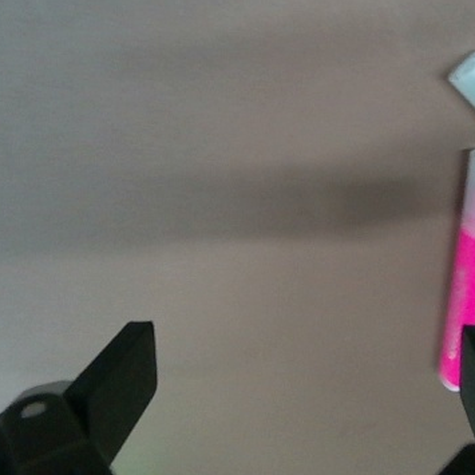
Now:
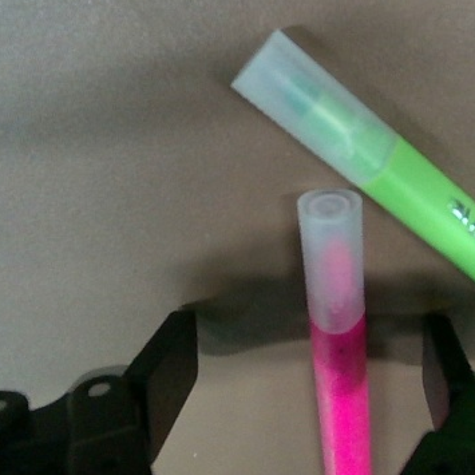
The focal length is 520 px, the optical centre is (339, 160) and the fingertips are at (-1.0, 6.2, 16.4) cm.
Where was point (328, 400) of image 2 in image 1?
[463, 285]
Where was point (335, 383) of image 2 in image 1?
[472, 277]
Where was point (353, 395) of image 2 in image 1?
out of view
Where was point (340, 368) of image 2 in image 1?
out of view
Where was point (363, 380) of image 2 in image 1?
out of view
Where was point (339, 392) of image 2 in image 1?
[473, 280]
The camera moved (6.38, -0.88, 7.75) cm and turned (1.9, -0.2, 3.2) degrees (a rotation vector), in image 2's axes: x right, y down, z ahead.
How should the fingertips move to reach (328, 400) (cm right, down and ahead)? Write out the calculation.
Match in image 1: (463, 285)
Lens distortion: small
With the camera's turn undone = (463, 285) rotated by (-1.9, 0.2, -3.2) degrees = (473, 296)
Parallax in x = 473 - 328 = 145 px
Pixels from centre = 473 - 339 = 134 px
Depth = (focal length * move right - pixels from centre * move ahead) / parallax = (520 * 6.38 - 134 * 7.75) / 145 = (3317.6 - 1038.5) / 145 = 2279.1 / 145 = 15.7 cm
Right of the camera = (x - centre x) * depth / focal length = (328 - 339) * 15.7 / 520 = -0.3 cm
Down from the camera = (y - centre y) * depth / focal length = (400 - 160) * 15.7 / 520 = 7.2 cm
Offset = (right, down, depth) - fingertips = (-0.3, 7.2, 15.7) - (-1.0, 6.2, 16.4) = (0.7, 1.0, -0.7) cm
Between the fingers? maybe
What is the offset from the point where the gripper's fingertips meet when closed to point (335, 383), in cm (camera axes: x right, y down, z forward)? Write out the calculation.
Match in image 1: (472, 277)
Lens distortion: small
With the camera's turn undone = (472, 277) rotated by (-1.9, 0.2, -3.2) degrees = (482, 288)
Parallax in x = 482 - 335 = 147 px
Pixels from centre = 482 - 339 = 143 px
Depth = (focal length * move right - pixels from centre * move ahead) / parallax = (520 * 6.38 - 143 * 7.75) / 147 = (3317.6 - 1108.25) / 147 = 2209.35 / 147 = 15.0 cm
Right of the camera = (x - centre x) * depth / focal length = (335 - 339) * 15.0 / 520 = -0.1 cm
Down from the camera = (y - centre y) * depth / focal length = (383 - 160) * 15.0 / 520 = 6.4 cm
Offset = (right, down, depth) - fingertips = (-0.1, 6.4, 15.0) - (-1.0, 6.2, 16.4) = (0.9, 0.2, -1.4) cm
Between the fingers? yes
